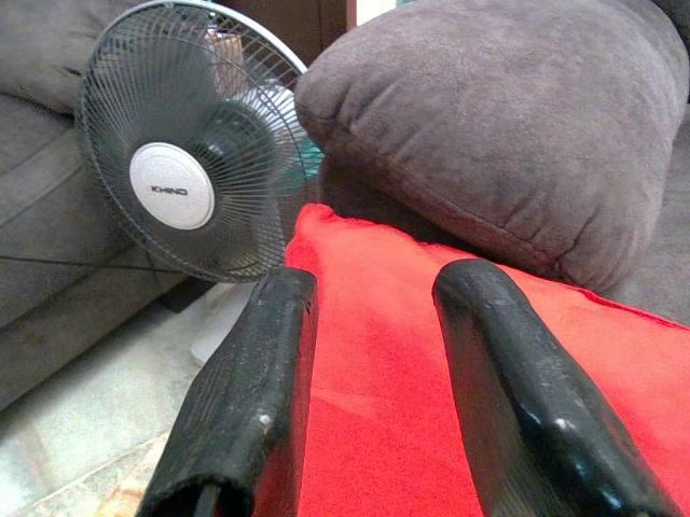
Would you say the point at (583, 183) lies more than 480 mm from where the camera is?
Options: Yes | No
No
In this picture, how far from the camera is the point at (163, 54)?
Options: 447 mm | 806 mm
447 mm
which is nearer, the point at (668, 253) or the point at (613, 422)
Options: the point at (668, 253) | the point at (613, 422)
the point at (613, 422)
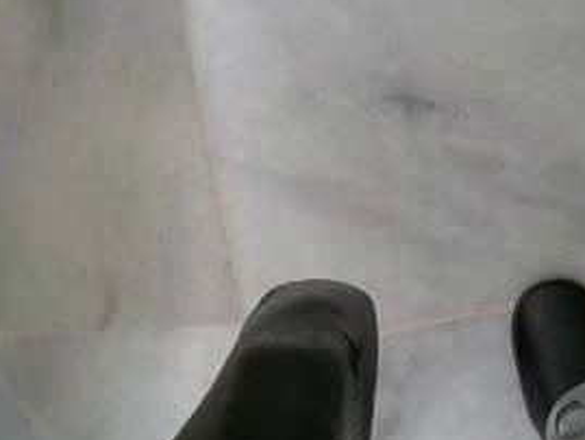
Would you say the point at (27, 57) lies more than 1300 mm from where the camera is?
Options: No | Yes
No
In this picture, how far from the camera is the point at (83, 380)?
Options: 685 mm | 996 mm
685 mm
